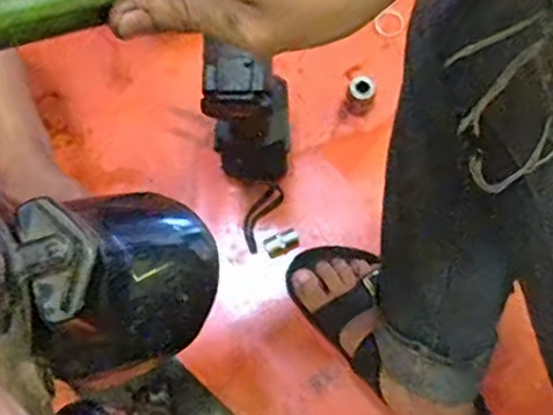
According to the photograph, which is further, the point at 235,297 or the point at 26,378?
the point at 235,297

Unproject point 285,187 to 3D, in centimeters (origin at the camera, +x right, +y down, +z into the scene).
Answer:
(1.3, -2.4, 81.8)

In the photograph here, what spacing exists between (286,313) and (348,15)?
52.3cm

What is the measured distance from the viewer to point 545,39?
368 mm

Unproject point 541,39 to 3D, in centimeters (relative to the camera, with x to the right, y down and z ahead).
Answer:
(14.9, -9.3, 36.8)

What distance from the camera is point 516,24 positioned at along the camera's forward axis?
1.203ft

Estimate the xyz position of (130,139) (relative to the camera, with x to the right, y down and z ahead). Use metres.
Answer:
(-0.182, -0.083, 0.843)

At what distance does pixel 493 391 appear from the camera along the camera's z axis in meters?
0.70

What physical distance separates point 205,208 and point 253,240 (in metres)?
0.07

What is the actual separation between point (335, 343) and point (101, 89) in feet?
1.40

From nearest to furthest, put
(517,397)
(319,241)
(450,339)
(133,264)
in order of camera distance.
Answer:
1. (133,264)
2. (450,339)
3. (517,397)
4. (319,241)

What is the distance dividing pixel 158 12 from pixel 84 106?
1.969ft

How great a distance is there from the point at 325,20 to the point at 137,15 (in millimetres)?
76

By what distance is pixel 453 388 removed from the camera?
1.900ft

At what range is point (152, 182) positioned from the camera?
84.0 centimetres

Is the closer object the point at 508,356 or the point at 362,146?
the point at 508,356

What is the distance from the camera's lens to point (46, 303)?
314 mm

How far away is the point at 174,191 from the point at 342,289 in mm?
241

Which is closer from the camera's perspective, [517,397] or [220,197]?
[517,397]

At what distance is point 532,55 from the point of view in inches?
14.58

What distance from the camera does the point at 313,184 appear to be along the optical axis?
0.82m

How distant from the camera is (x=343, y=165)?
2.688 feet

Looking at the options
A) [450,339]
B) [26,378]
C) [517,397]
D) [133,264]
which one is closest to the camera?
[26,378]
